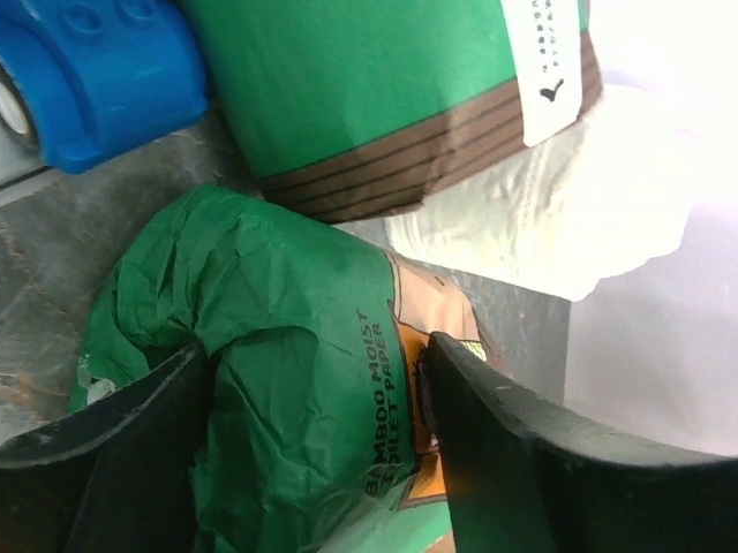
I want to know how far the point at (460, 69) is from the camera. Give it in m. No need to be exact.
Approximately 0.12 meters.
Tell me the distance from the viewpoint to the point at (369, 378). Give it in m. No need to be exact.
Approximately 0.11 meters.
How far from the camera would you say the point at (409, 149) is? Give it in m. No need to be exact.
Approximately 0.13 meters.
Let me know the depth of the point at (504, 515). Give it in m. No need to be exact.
Approximately 0.08 meters.
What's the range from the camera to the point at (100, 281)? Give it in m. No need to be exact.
Approximately 0.16 meters.
